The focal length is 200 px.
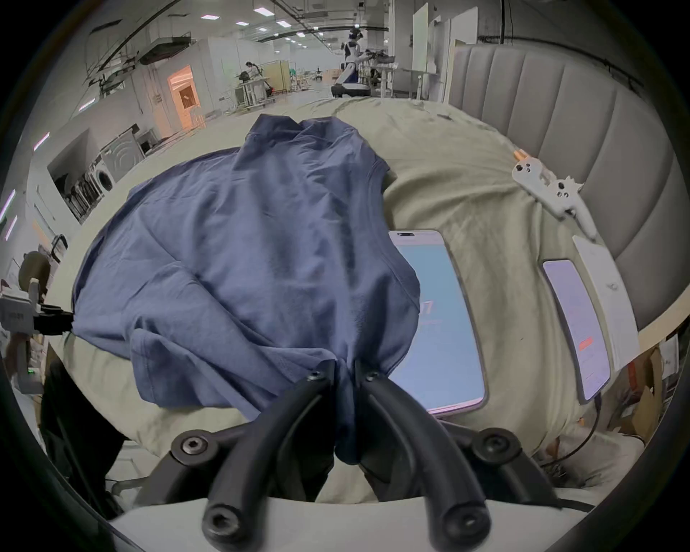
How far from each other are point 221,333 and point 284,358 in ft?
0.156

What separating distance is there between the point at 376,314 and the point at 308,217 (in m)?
0.112

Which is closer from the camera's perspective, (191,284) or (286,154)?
(191,284)

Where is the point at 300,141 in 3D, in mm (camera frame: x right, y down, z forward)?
(-78, -233, 300)

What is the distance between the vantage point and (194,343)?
11.5 centimetres

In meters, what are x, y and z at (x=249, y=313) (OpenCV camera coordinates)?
(-0.069, 0.026, 0.134)

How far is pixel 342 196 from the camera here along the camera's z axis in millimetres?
189

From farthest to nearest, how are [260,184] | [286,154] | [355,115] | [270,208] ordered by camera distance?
[355,115]
[286,154]
[260,184]
[270,208]

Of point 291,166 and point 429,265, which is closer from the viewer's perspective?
point 429,265

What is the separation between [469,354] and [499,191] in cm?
25.0

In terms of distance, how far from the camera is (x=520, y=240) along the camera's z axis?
17.2cm

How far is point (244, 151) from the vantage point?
0.275 m

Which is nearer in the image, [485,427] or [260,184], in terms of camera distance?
[485,427]

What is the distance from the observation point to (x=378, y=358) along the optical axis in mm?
113

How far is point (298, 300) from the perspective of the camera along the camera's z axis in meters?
0.136

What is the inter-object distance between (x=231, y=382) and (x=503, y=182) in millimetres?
421

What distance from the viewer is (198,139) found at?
536mm

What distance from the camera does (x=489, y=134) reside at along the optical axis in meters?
0.392

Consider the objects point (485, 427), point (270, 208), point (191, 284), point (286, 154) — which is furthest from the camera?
point (286, 154)

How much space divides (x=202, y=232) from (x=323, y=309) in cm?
17.2

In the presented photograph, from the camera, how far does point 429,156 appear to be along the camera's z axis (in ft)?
0.910

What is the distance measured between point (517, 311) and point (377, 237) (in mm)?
136

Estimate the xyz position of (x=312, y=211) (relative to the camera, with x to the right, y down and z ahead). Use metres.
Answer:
(-0.031, -0.061, 0.185)
